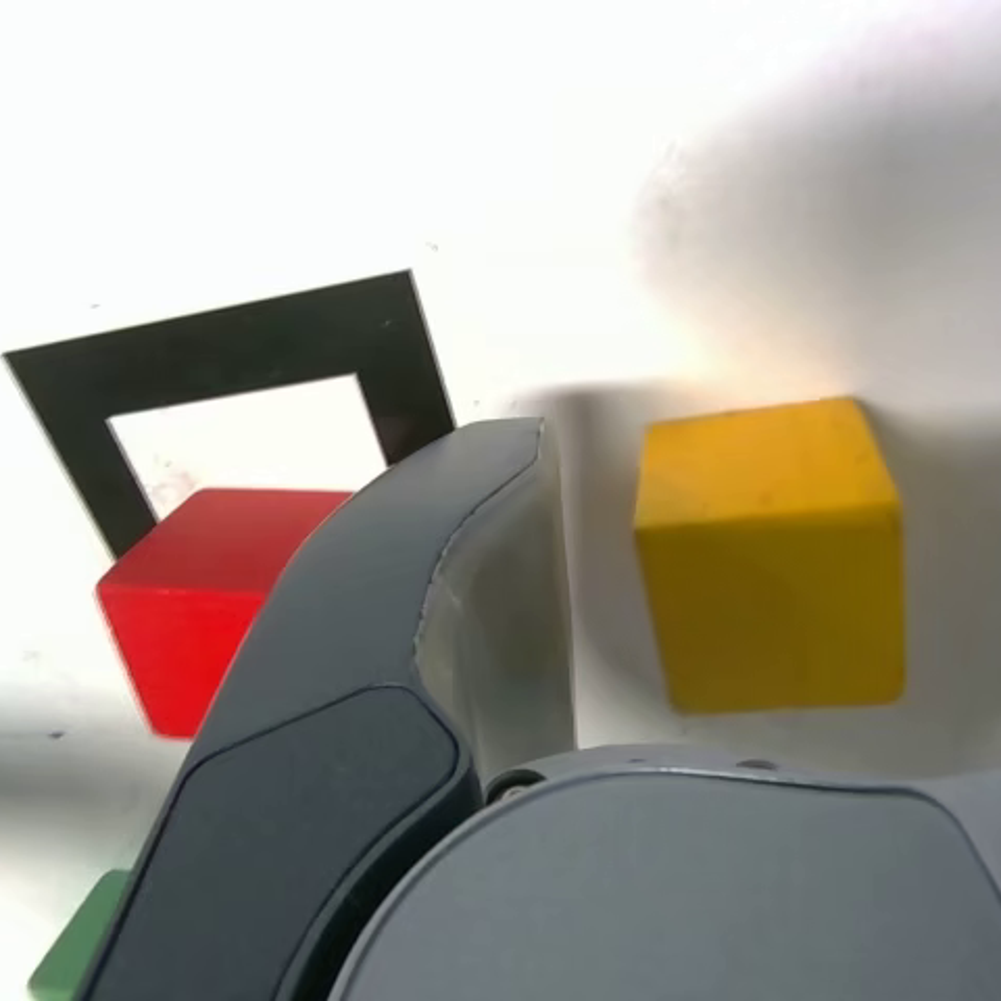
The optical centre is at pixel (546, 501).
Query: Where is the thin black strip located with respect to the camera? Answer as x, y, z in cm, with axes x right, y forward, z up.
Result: [-3.7, 16.2, 3.5]
